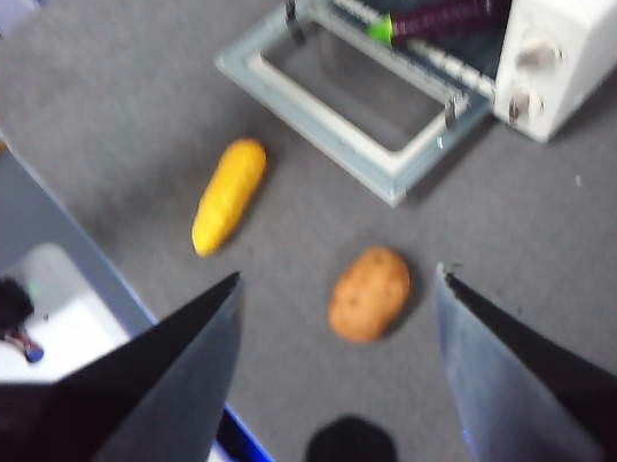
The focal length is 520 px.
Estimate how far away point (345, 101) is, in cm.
62.3
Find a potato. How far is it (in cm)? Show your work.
Pixel: (372, 290)
Opposite edges: (339, 334), (400, 256)
Span in pixels = √((400 − 339)² + (334 − 256)²) = 99 px
True span ≈ 9.1 cm
Distance from the camera = focal length × true span ÷ span in pixels = 520 × 9.1 ÷ 99 = 47.8 cm
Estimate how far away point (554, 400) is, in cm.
7.7
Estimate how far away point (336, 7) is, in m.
0.638
